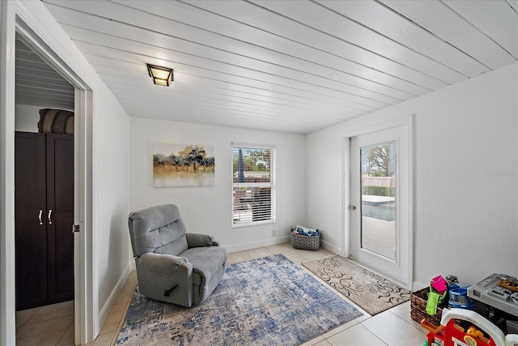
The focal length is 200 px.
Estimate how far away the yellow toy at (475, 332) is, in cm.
125.1
